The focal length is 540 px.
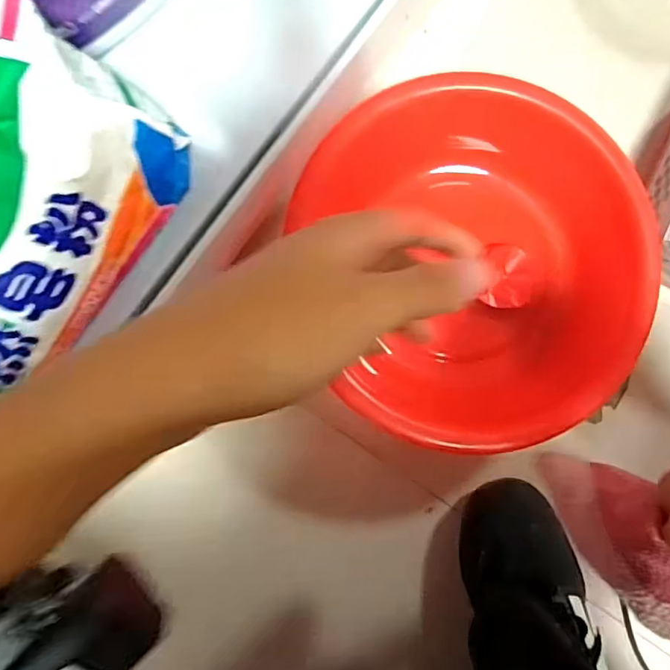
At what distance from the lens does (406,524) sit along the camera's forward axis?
0.540 metres

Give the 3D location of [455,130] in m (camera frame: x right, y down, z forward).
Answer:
(0.105, -0.175, 0.438)

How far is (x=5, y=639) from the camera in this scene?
0.599 feet

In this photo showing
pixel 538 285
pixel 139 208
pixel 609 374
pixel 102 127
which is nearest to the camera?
pixel 102 127

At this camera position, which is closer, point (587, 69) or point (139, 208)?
point (139, 208)

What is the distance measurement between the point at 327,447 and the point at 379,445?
0.166 ft

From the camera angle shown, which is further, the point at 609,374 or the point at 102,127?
the point at 609,374

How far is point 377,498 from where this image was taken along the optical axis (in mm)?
547

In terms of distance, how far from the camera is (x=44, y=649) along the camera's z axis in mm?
184

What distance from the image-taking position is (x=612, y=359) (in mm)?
430

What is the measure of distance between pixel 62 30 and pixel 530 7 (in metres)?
0.445

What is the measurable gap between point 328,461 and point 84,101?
1.241ft

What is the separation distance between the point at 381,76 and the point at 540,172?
206mm

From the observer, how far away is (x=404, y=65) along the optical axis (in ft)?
1.773

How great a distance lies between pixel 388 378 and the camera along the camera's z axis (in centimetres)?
50.4

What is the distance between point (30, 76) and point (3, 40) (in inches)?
0.68

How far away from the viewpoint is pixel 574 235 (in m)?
0.472

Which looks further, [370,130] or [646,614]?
[370,130]

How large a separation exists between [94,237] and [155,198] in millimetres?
43

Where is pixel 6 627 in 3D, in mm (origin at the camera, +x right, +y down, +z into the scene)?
(-92, 84, 184)

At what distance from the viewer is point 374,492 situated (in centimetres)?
54.8

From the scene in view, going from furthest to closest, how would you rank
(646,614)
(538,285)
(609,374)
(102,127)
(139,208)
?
(538,285)
(609,374)
(139,208)
(102,127)
(646,614)

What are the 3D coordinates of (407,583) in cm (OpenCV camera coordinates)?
(7.7, 23.9, 53.6)
